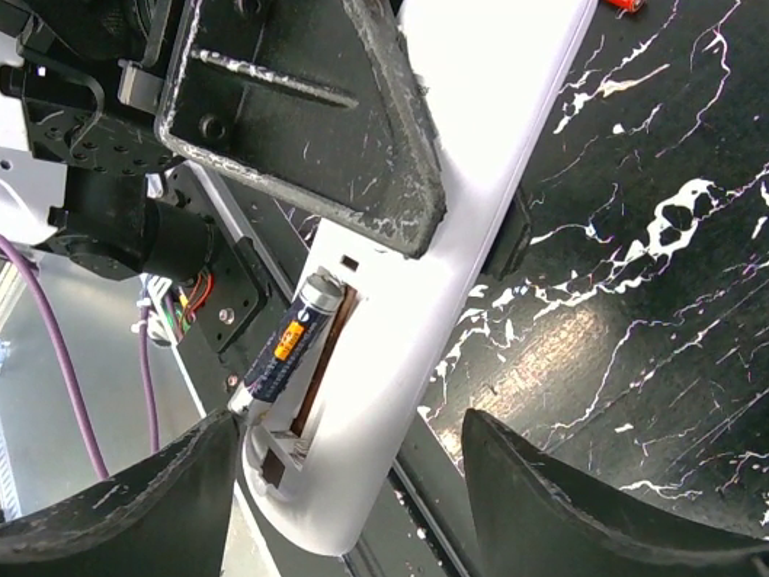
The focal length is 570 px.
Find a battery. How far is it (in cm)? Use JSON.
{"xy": [319, 298], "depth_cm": 13.4}
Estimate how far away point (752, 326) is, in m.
0.263
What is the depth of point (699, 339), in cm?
27.5
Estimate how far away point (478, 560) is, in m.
0.332
